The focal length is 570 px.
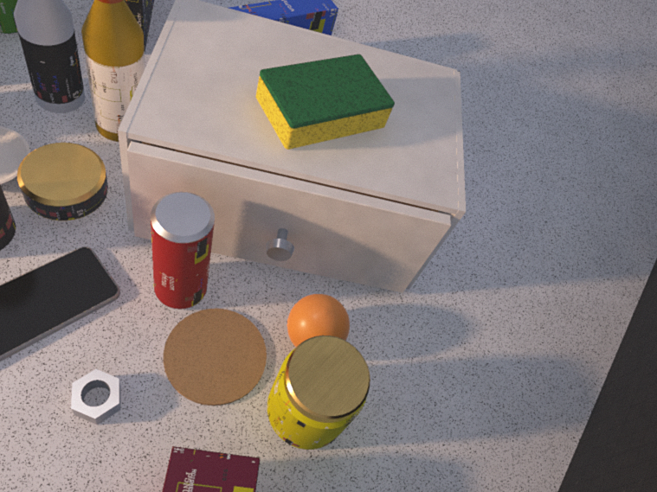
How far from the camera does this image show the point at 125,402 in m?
0.521

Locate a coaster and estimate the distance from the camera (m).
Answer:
(215, 356), 0.559 m

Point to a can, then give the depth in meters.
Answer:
[181,248], 0.481 meters

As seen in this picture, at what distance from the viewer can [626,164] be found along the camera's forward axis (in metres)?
0.871

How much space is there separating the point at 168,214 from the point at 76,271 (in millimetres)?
154

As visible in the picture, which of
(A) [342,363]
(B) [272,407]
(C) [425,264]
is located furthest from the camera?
(C) [425,264]

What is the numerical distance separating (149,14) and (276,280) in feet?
1.405

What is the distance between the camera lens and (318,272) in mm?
626

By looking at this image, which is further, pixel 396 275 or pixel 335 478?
pixel 396 275

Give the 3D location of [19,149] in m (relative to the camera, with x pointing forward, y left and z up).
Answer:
(0.629, 0.340, 0.107)

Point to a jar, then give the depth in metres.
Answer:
(318,392), 0.466 metres

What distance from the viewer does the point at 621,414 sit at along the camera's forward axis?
0.559 m

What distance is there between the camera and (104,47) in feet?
1.853

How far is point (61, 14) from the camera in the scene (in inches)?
23.16

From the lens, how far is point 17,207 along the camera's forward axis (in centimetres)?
60.1

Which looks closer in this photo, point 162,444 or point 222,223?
point 162,444

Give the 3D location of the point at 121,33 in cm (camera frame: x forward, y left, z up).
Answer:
(56.3, 20.4, 21.0)

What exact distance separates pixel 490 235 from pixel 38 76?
0.565m

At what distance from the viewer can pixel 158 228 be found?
0.473m

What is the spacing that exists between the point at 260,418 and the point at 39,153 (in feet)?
1.177
